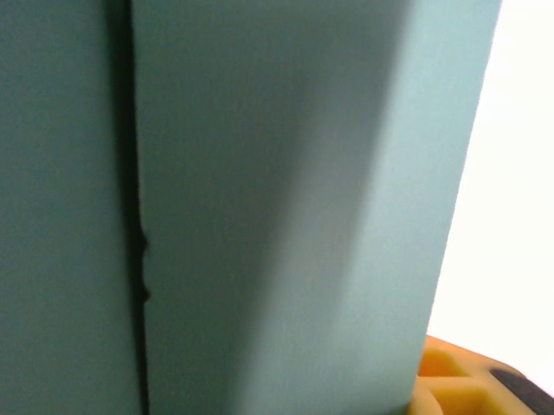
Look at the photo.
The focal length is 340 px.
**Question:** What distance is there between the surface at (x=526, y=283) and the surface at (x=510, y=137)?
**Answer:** I'd say 2.6 inches.

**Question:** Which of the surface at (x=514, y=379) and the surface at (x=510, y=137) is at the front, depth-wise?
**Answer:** That's the surface at (x=514, y=379).

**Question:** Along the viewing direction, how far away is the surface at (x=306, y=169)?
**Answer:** I'd say 1.6 inches.

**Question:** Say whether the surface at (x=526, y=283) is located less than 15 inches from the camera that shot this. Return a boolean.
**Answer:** true

